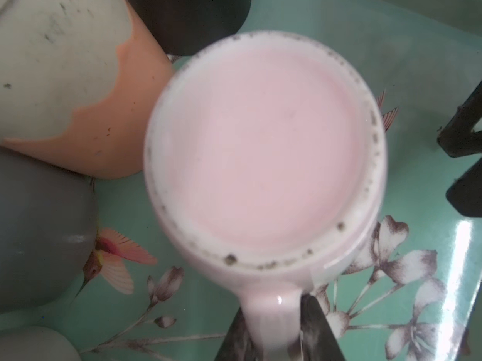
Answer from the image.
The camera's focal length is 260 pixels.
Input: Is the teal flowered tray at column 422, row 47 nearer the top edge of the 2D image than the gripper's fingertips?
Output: Yes.
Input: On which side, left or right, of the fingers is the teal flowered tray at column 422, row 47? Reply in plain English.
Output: Relative to the end effector, the teal flowered tray at column 422, row 47 falls on the right.
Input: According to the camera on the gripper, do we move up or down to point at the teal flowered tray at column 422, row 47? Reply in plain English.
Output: Seen from the hand camera, aiming at the teal flowered tray at column 422, row 47 calls for a shift up.
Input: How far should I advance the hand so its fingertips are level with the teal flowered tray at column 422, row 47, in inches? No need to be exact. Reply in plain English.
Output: The along-axis distance from the fingertips to the teal flowered tray at column 422, row 47 works out to 5 inches.
